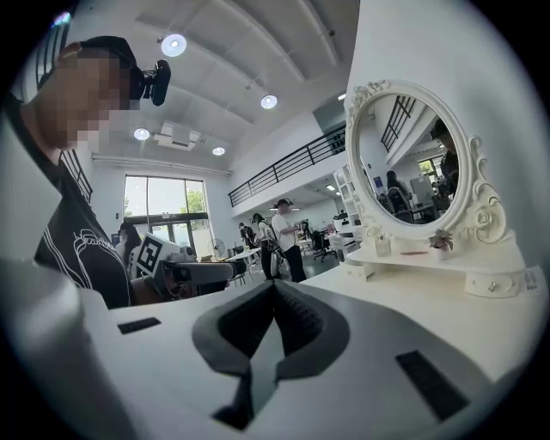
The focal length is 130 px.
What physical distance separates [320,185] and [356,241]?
293.6 cm

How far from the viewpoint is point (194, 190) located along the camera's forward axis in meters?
5.247

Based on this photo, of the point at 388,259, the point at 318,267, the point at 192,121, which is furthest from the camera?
the point at 192,121

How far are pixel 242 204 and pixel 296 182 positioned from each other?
2655mm

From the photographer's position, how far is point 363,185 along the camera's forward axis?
592mm

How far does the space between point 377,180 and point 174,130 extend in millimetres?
7417

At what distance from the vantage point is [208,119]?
3.705 metres

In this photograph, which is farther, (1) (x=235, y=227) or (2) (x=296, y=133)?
(1) (x=235, y=227)

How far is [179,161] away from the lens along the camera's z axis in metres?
4.303

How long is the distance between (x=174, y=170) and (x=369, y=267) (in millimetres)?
6502

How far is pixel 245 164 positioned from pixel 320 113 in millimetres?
3795

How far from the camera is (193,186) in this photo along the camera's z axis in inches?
206.17

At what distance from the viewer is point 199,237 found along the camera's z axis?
492.7cm

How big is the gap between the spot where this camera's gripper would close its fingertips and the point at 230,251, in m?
5.616

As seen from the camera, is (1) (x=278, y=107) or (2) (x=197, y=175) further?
(2) (x=197, y=175)

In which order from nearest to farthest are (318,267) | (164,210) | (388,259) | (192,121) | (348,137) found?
(388,259) → (348,137) → (318,267) → (192,121) → (164,210)

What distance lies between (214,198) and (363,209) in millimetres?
6060

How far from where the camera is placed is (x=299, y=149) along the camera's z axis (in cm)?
414.8

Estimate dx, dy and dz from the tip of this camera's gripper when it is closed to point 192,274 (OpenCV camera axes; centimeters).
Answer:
(-12.4, 3.9, 7.1)

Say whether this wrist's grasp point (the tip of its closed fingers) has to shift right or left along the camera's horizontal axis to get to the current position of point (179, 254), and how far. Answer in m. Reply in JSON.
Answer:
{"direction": "left", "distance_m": 0.169}

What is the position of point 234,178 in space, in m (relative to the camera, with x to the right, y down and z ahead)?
(-2.030, -1.917, 6.151)

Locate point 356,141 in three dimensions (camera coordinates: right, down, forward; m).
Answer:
(0.425, -0.396, 0.560)

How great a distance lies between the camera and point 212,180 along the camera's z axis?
579.5 cm

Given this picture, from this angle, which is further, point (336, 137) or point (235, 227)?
point (235, 227)

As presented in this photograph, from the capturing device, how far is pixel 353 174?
2.024 feet

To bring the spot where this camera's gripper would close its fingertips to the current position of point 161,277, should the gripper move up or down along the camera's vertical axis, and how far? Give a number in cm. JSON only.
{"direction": "down", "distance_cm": 4.4}

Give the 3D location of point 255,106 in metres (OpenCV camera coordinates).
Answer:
(-0.684, -3.879, 3.754)
